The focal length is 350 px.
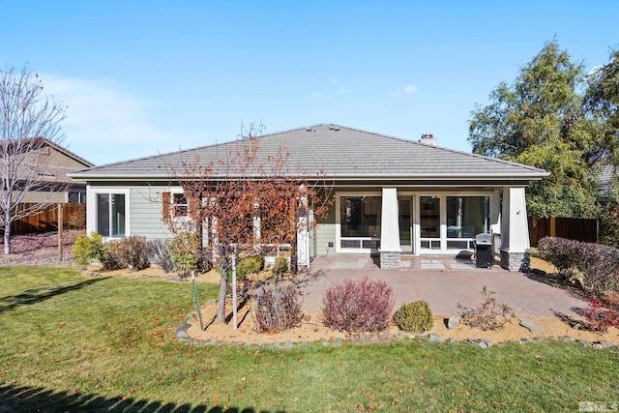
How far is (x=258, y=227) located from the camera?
6.58 m

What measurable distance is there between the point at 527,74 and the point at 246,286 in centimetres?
1813

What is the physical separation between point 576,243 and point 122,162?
590 inches

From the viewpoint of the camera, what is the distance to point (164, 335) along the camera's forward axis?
5996 millimetres

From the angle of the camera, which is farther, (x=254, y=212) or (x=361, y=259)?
(x=361, y=259)

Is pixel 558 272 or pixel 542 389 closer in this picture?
pixel 542 389

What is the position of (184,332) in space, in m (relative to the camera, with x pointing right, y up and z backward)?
(-2.20, -2.21, -6.09)

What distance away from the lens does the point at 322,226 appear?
13.9 meters

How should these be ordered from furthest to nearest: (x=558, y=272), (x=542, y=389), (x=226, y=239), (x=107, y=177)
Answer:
(x=107, y=177), (x=558, y=272), (x=226, y=239), (x=542, y=389)

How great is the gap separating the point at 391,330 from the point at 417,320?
18.8 inches

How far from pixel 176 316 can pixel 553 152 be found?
55.8 feet

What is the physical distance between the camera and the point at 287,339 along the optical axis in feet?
18.7

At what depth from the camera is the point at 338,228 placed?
1381 cm

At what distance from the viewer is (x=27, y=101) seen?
15500mm

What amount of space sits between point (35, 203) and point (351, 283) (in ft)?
67.2

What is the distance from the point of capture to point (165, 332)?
241 inches

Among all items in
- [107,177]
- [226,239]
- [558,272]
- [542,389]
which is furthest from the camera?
[107,177]

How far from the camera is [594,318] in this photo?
5863 millimetres

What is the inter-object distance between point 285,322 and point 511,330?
12.7 ft

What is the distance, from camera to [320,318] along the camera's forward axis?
258 inches

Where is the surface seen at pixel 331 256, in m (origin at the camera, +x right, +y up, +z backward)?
(0.85, -1.95, -13.47)

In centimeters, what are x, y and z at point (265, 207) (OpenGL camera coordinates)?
(-83, -2, -652)

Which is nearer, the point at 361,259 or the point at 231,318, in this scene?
the point at 231,318
